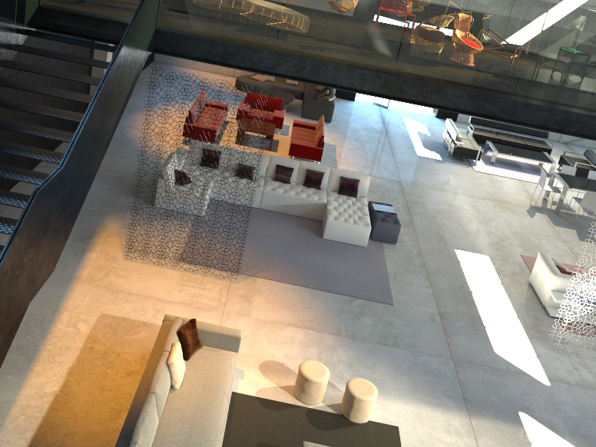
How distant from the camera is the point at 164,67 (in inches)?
859

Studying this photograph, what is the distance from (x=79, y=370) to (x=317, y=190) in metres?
6.79

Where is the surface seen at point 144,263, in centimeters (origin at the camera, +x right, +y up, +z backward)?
(-250, -65, -1101)

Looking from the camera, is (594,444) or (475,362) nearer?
(594,444)

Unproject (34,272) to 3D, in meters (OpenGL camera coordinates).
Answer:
(-2.52, -0.47, -6.46)

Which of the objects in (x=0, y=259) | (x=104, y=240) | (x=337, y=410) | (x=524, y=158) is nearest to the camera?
(x=0, y=259)

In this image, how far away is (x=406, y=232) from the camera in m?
14.2

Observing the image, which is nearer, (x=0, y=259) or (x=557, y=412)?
(x=0, y=259)

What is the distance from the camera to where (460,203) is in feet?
53.3

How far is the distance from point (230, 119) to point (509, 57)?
7.89 meters

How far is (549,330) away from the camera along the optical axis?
39.0ft

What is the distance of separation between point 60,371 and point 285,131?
11.1 m

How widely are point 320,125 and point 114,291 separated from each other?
8.35 meters

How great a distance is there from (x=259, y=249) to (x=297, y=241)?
0.90 metres

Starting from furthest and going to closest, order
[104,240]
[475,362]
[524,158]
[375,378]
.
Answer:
1. [524,158]
2. [104,240]
3. [475,362]
4. [375,378]

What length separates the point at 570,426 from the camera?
974 cm

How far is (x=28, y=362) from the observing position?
27.9 feet

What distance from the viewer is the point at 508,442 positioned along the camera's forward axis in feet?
30.1

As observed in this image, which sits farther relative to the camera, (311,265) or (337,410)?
(311,265)

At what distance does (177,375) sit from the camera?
8.04 metres

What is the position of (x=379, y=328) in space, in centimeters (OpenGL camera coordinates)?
(124, -159, -1084)

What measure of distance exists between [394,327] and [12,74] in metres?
7.57

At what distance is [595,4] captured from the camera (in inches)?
828
